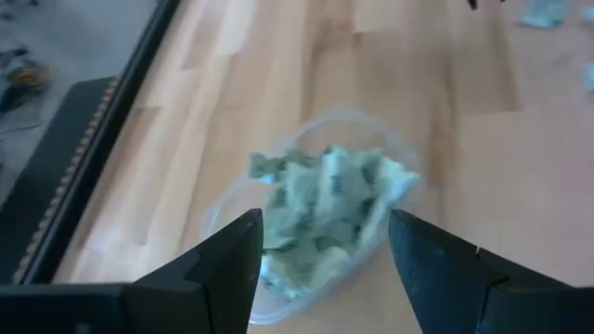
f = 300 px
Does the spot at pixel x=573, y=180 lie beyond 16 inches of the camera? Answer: No
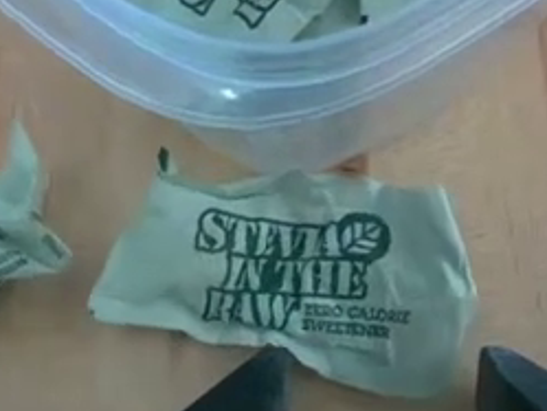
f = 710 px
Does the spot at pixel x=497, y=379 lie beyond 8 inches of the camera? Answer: No
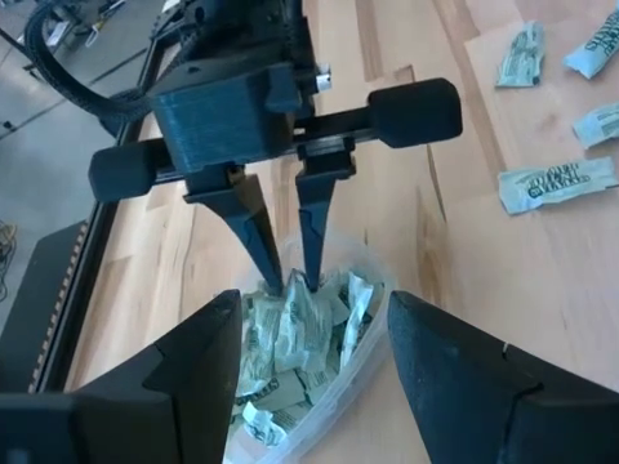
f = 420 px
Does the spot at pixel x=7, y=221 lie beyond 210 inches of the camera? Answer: No
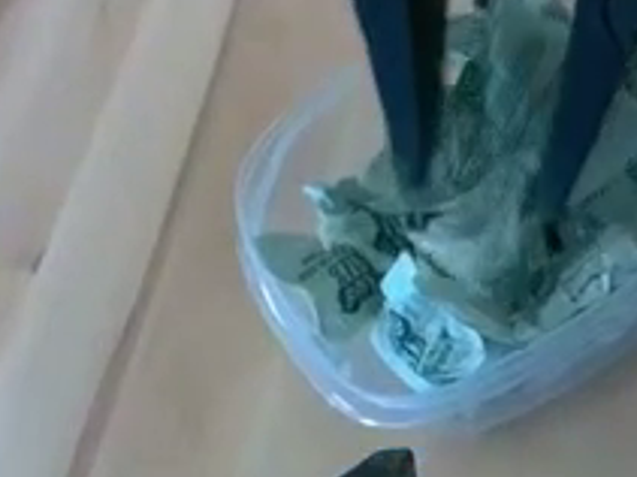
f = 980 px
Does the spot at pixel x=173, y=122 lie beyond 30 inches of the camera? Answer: No
